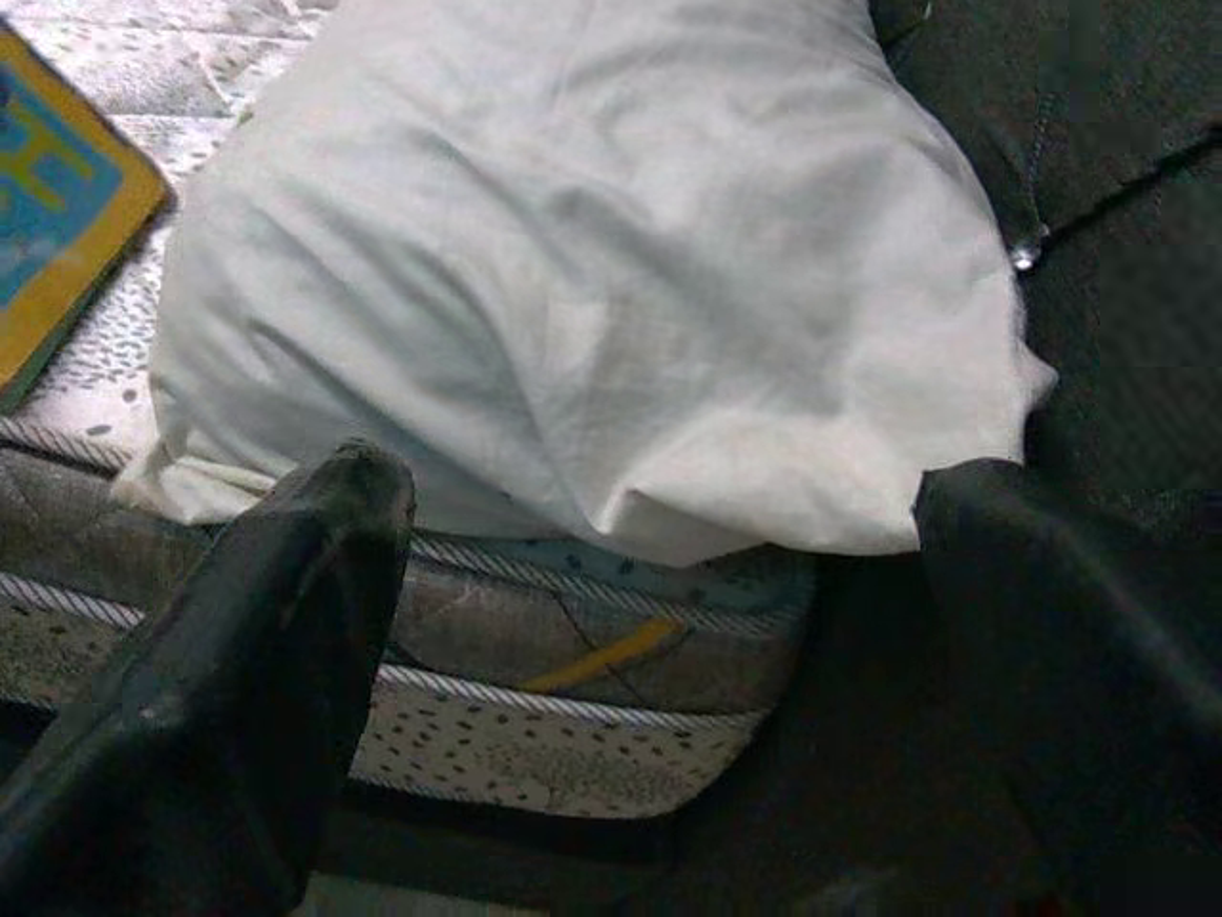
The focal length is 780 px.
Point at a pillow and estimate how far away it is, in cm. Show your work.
Location: (652, 272)
Edge pixels: (165, 282), (1012, 282)
Size in the image = 1012 − 165 = 847 px
Physical size ≈ 29.9 cm
Distance from the camera = focal length × physical size / size in the image = 780 × 29.9 / 847 = 27.5 cm
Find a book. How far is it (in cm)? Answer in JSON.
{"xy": [83, 191], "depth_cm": 36.7}
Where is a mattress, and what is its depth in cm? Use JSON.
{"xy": [562, 677], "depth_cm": 35.1}
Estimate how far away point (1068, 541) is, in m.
0.073
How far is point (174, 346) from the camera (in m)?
0.298
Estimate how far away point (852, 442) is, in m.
0.230
